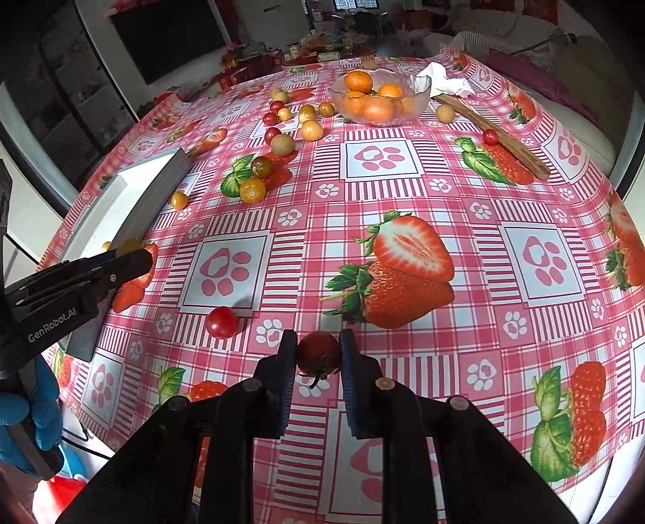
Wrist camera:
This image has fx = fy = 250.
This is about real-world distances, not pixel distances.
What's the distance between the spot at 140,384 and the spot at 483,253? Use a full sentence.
The real-world distance between the spot at 140,384 and the spot at 483,253 is approximately 28.0 centimetres.
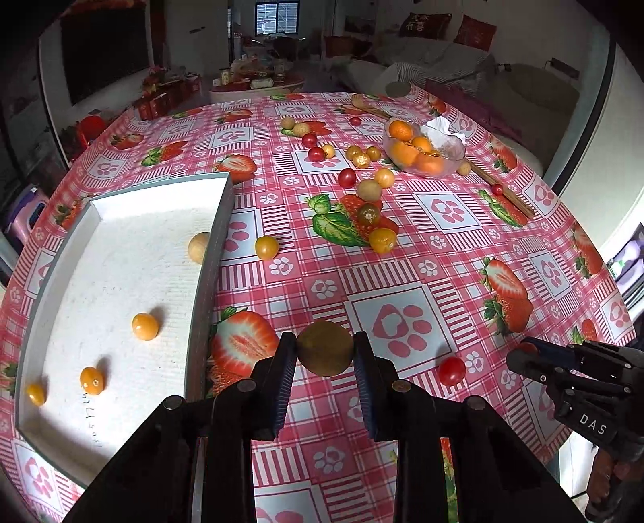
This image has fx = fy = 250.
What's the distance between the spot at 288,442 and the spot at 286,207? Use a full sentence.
The real-world distance between the spot at 288,442 and the spot at 286,207 is approximately 21.1 centimetres.
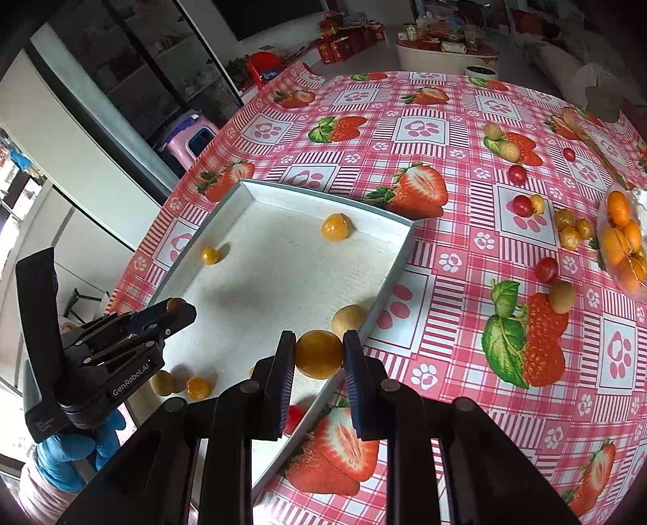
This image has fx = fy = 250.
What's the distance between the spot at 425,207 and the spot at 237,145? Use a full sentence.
The real-world distance between the spot at 425,207 and the spot at 237,145 is approximately 30.7 centimetres.
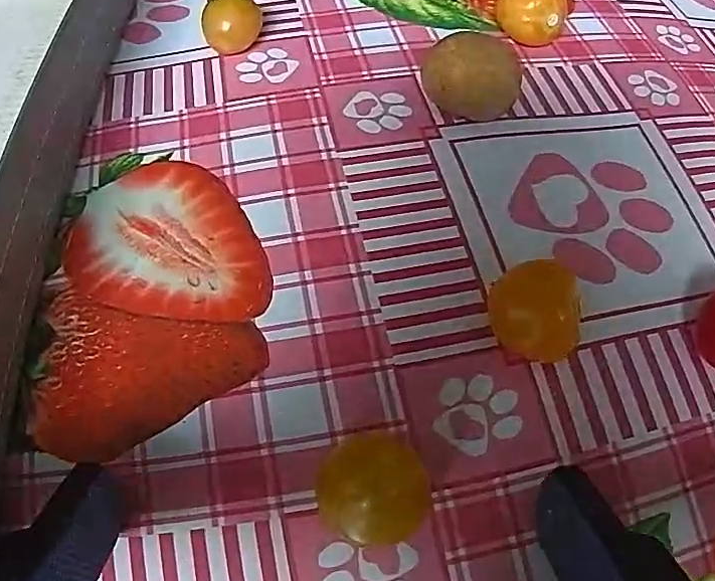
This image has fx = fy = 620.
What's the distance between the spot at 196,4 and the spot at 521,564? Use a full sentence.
The real-world distance between the spot at 196,4 and the spot at 521,564 is approximately 21.2 centimetres.
